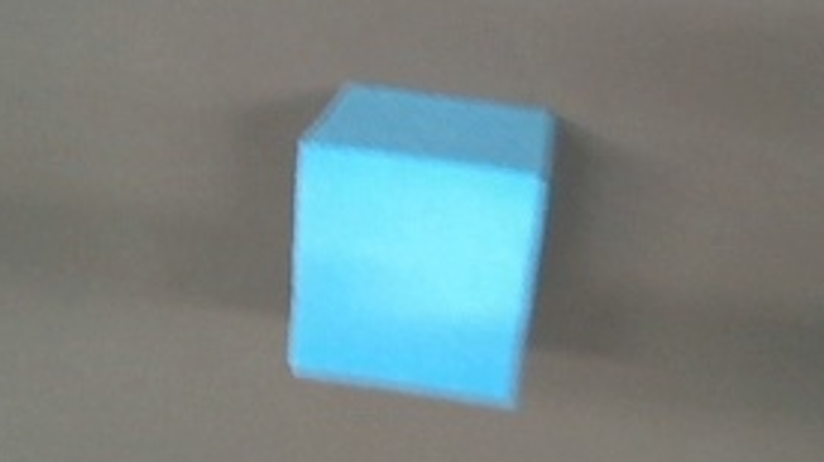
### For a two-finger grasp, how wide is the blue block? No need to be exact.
~6 centimetres.

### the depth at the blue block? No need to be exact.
~28 centimetres.

